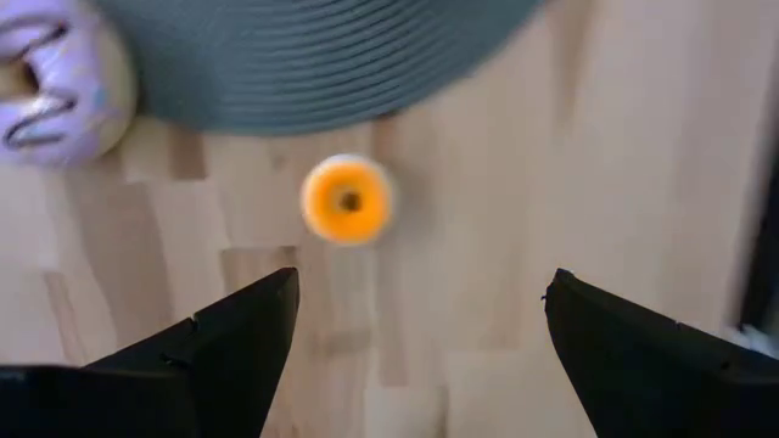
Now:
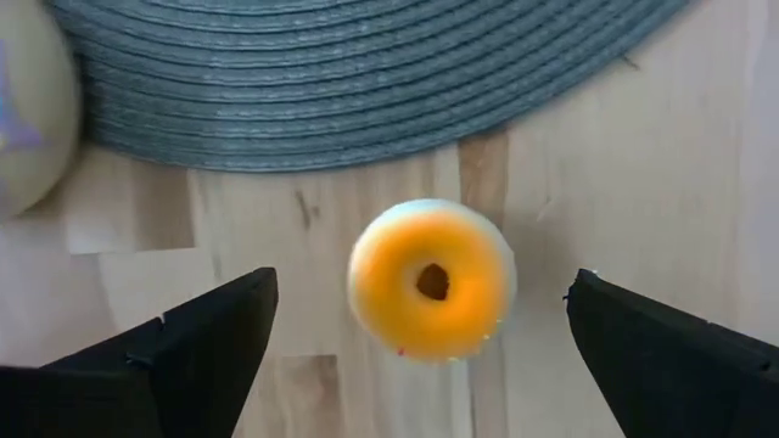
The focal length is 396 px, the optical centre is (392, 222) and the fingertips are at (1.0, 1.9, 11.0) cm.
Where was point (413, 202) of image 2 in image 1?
[341, 155]
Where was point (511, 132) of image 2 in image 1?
[400, 115]
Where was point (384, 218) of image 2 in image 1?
[324, 164]
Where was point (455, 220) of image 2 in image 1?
[364, 168]
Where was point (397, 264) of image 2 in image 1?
[331, 191]
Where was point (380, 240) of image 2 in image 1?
[322, 177]
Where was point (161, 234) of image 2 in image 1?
[185, 170]
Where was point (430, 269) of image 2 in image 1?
[350, 194]
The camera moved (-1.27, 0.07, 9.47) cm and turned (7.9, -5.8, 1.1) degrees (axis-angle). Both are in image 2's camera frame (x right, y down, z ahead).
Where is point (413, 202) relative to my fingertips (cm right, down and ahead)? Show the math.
Match in image 1: (341, 155)
Lens distortion: small
With the camera's turn undone = (341, 155) rotated by (-7.9, 5.8, -1.1) degrees = (381, 211)
Disparity in x = 381 - 413 = -32 px
Pixels from centre = 381 - 392 = -11 px
Depth = (focal length * move right - pixels from centre * move ahead) / disparity = (396 * (-1.27) - (-11) * 9.47) / (-32) = (-502.92 - (-104.17)) / (-32) = -398.75 / (-32) = 12.5 cm
Right of the camera = (x - centre x) * depth / focal length = (413 - 392) * 12.5 / 396 = 0.7 cm
Down from the camera = (y - centre y) * depth / focal length = (202 - 222) * 12.5 / 396 = -0.6 cm
Offset = (right, down, depth) - fingertips = (0.7, -0.6, 12.5) - (1.0, 1.9, 11.0) = (-0.3, -2.5, 1.5) cm
If I closed now, would that point be between the fingertips? no
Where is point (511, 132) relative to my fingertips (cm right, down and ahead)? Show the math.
Match in image 1: (400, 115)
Lens distortion: small
With the camera's turn undone = (400, 115) rotated by (-7.9, 5.8, -1.1) degrees = (438, 171)
Disparity in x = 438 - 511 = -73 px
Pixels from centre = 438 - 392 = 46 px
Depth = (focal length * move right - pixels from centre * move ahead) / disparity = (396 * (-1.27) - 46 * 9.47) / (-73) = (-502.92 - 435.62) / (-73) = -938.54 / (-73) = 12.9 cm
Right of the camera = (x - centre x) * depth / focal length = (511 - 392) * 12.9 / 396 = 3.9 cm
Down from the camera = (y - centre y) * depth / focal length = (132 - 222) * 12.9 / 396 = -2.9 cm
Offset = (right, down, depth) - fingertips = (3.9, -2.9, 12.9) - (1.0, 1.9, 11.0) = (2.9, -4.8, 1.9) cm
If I closed now, would that point be between the fingertips? no
